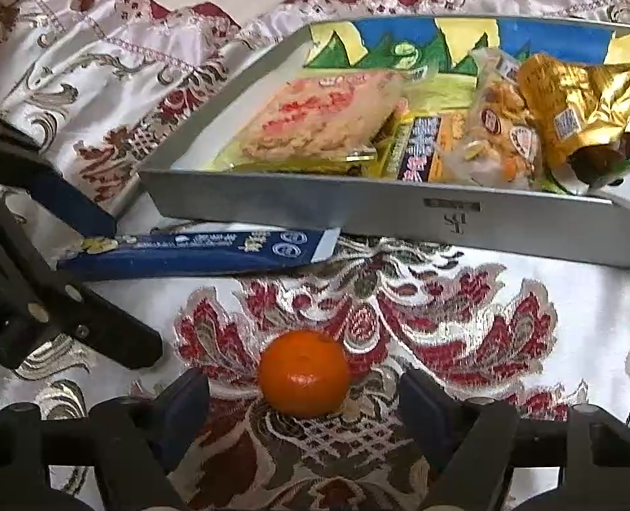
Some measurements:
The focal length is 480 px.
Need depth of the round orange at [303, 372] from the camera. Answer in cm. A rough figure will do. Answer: Around 17 centimetres
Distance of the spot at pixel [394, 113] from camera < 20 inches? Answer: Yes
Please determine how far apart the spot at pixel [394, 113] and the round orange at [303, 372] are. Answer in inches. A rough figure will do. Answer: Around 7 inches
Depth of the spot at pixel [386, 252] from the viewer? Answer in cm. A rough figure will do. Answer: Around 22 centimetres
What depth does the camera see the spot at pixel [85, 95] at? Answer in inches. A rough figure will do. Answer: Around 15 inches
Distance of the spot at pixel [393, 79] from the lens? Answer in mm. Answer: Around 280 millimetres
